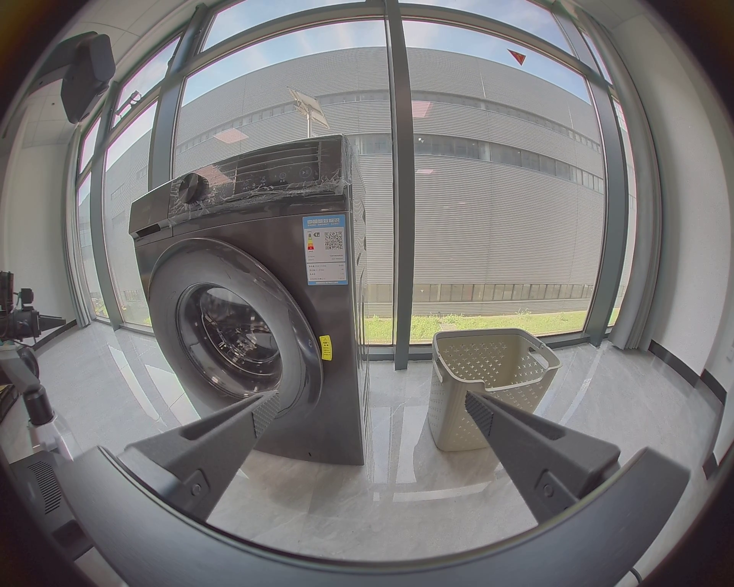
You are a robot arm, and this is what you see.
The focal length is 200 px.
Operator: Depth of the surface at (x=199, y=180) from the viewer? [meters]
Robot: The camera is 0.258 metres from the surface at (x=199, y=180).
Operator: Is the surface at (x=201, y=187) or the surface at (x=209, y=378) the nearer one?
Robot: The surface at (x=201, y=187) is nearer.
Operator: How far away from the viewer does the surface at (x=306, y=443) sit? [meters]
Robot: The depth is 0.470 metres.
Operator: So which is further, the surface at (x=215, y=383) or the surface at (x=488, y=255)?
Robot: The surface at (x=488, y=255) is further away.
